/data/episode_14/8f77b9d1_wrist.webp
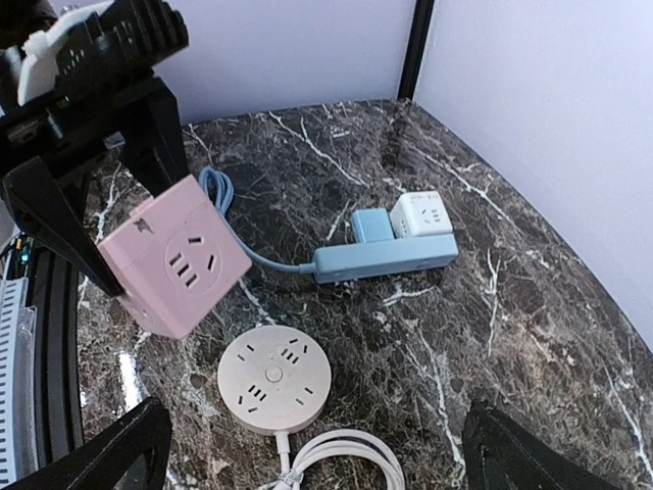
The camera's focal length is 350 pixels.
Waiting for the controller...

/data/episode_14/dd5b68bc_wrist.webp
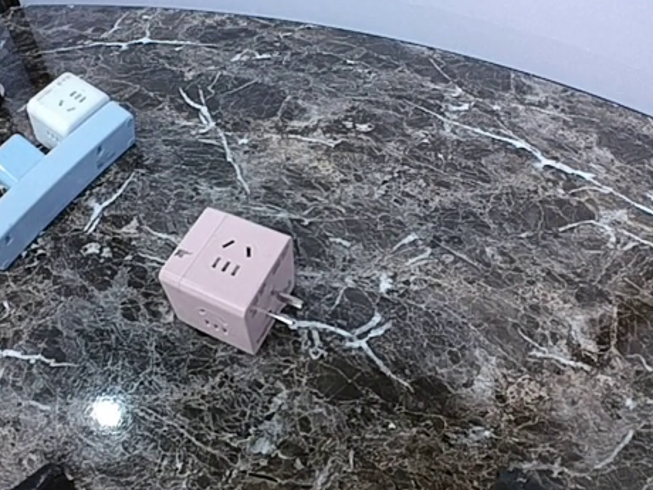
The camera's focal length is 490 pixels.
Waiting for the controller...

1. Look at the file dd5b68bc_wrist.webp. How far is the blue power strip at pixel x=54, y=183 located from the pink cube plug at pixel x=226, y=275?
About 18.2 centimeters.
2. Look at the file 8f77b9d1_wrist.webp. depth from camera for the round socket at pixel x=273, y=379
About 28.6 centimeters.
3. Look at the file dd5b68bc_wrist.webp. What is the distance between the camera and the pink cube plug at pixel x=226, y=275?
About 26.8 centimeters.
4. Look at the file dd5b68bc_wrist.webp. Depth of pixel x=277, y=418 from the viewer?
About 27.8 centimeters.
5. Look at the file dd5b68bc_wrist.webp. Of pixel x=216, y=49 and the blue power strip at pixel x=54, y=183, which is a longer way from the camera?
Pixel x=216, y=49.
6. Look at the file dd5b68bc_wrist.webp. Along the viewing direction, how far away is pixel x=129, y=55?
About 51.3 centimeters.
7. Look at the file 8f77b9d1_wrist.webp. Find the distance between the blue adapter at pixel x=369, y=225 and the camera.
About 39.1 centimeters.
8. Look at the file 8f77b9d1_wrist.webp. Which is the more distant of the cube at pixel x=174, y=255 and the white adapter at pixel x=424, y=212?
The white adapter.
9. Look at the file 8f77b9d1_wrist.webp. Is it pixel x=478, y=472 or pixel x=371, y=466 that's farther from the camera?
Pixel x=371, y=466.
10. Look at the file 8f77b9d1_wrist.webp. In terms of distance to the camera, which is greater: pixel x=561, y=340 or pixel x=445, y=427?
Pixel x=561, y=340.
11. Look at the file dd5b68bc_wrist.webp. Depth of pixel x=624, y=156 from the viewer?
About 43.0 centimeters.
